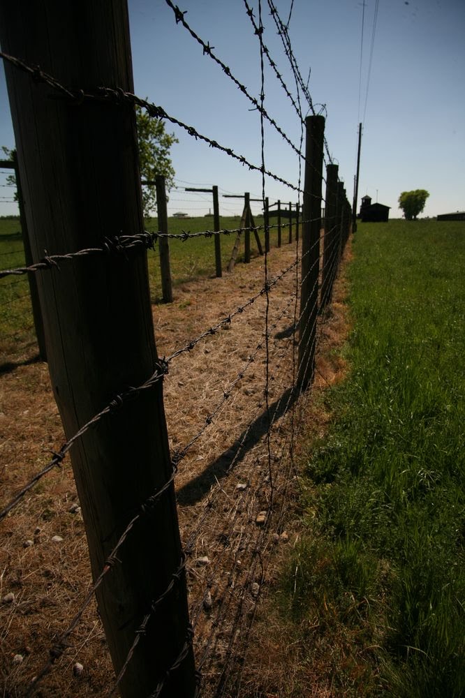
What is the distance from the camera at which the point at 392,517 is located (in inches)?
84.7

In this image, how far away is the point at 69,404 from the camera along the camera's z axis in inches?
34.7

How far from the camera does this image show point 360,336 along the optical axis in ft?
15.2

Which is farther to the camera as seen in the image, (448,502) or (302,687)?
(448,502)

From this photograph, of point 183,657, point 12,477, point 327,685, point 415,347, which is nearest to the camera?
point 183,657

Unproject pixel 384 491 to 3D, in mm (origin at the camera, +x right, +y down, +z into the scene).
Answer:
(899, 845, 2281)

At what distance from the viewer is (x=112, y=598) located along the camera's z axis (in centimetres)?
102

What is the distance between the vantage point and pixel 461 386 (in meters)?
3.34

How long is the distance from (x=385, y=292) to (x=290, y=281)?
8.72 ft

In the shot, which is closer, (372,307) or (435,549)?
(435,549)

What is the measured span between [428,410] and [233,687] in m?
2.32

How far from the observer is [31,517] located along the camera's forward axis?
242cm

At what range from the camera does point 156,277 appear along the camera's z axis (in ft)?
32.5

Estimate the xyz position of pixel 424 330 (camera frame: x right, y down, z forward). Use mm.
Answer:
(2396, -230, 4801)

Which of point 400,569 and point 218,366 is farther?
point 218,366

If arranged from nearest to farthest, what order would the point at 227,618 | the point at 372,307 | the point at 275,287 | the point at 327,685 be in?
1. the point at 327,685
2. the point at 227,618
3. the point at 372,307
4. the point at 275,287

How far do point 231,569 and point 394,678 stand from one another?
85cm

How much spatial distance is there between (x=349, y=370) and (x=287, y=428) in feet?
3.73

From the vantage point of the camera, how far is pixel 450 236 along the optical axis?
80.7ft

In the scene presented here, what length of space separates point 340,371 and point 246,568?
238 cm

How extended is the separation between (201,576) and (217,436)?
126 centimetres

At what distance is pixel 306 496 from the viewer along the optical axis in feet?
7.77

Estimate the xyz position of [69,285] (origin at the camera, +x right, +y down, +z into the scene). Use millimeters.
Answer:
(-324, -127, 766)
